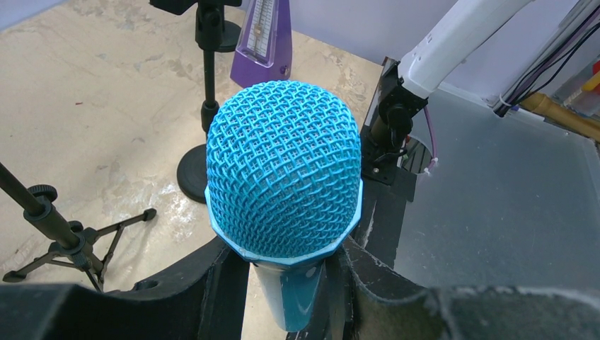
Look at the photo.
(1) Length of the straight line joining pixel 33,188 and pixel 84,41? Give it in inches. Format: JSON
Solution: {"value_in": 19.4}
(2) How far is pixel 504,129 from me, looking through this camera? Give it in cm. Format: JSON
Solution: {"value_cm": 70.4}
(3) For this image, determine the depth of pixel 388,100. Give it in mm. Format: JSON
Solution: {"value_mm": 481}
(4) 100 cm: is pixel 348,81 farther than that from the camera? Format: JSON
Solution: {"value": false}
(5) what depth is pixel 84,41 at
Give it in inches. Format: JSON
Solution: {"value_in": 23.7}
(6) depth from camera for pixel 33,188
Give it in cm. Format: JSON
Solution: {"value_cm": 25.2}
